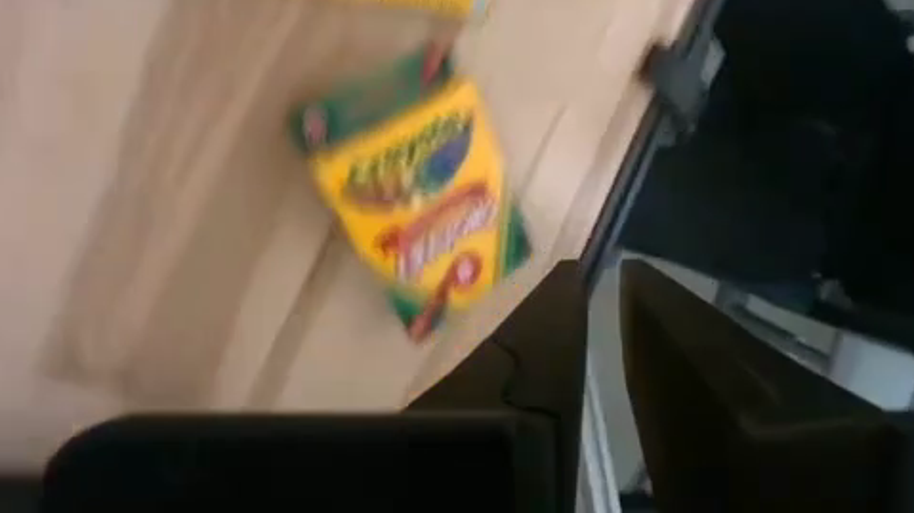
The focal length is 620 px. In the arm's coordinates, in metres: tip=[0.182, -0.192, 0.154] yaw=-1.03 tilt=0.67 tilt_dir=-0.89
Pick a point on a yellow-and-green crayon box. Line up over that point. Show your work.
Yellow-and-green crayon box: at (395, 138)
Spot straight below the gripper: (313, 140)
Offset right in the image: about 0.027 m
Offset up in the image: about -0.001 m
Image right, in the arm's axes = (cos(yaw), sin(yaw)) = (cos(-1.03), sin(-1.03)) = (0.515, -0.857)
Image up, in the arm's axes = (-sin(yaw), cos(yaw)) = (0.857, 0.515)
Move = offset right * image right + offset up * image up = 0.027 * (0.515, -0.857) + (-0.001) * (0.857, 0.515) = (0.013, -0.024) m
New position = tip + move = (0.182, -0.192) + (0.013, -0.024) = (0.195, -0.216) m
Length of the move = sqrt(0.013^2 + (-0.024)^2) = 0.027 m
Lined up to begin with (within 0.02 m)? 0.027 >= 0.02, so no
